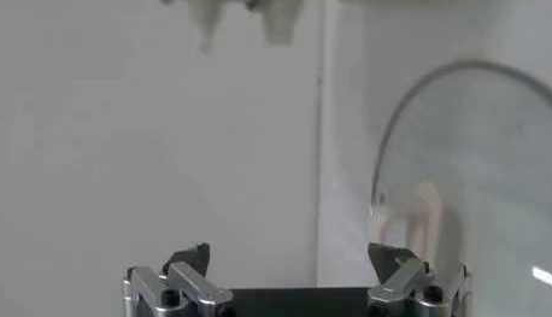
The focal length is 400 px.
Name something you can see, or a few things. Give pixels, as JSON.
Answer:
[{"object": "glass", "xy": [506, 223]}]

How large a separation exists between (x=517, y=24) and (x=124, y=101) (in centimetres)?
52.0

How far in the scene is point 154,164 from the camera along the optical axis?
2.059ft

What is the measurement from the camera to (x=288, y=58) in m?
0.64

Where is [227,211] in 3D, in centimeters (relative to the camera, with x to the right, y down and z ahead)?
(-8.2, 8.9, 66.5)

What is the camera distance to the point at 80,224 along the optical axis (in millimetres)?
624

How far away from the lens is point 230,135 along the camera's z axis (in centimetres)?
64.2

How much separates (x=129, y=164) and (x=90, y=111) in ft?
0.32

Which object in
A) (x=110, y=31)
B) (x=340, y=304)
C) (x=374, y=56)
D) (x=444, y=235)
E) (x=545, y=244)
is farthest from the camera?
(x=110, y=31)

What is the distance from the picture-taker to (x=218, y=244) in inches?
26.49

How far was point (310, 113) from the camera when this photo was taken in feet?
2.16

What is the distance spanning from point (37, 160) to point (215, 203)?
0.916 ft

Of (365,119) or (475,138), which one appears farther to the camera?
(365,119)

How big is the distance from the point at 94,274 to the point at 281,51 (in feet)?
1.55

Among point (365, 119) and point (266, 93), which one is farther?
point (266, 93)

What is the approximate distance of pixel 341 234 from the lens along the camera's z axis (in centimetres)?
56.3

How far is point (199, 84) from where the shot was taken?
617mm

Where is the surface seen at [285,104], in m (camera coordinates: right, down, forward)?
(0.014, -0.088, 0.649)
